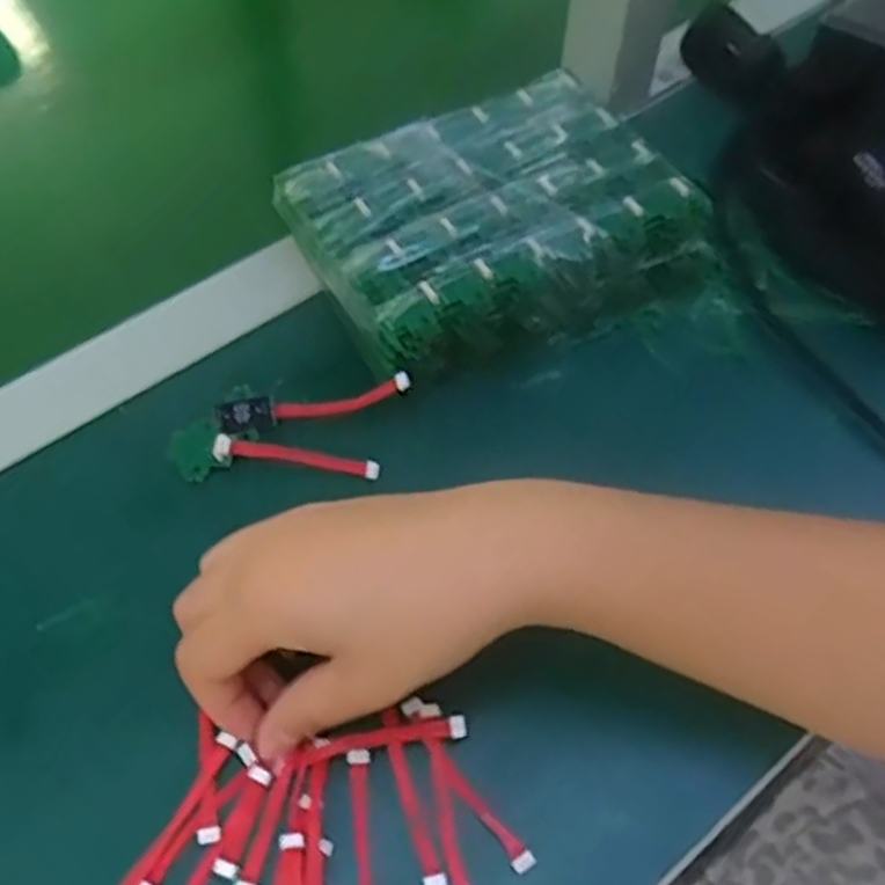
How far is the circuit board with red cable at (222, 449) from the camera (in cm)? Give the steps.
Edges: (174, 465), (377, 462)
Actual size ≈ 9.1 cm
Apparent size = √((377 - 174)² + (465 - 462)²) = 203 px
Focal length ≈ 910 px
Distance = focal length × actual size / apparent size = 910 × 9.1 / 203 = 40.8 cm
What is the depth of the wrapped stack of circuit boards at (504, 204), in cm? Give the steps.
Edges: (302, 255), (700, 187)
Actual size ≈ 20.0 cm
Apparent size = √((700 - 302)² + (255 - 187)²) = 404 px
Distance = focal length × actual size / apparent size = 910 × 20.0 / 404 = 45.0 cm
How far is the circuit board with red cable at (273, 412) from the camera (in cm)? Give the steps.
Edges: (217, 421), (411, 387)
Actual size ≈ 9.0 cm
Apparent size = √((411 - 217)² + (421 - 387)²) = 197 px
Distance = focal length × actual size / apparent size = 910 × 9.0 / 197 = 41.6 cm
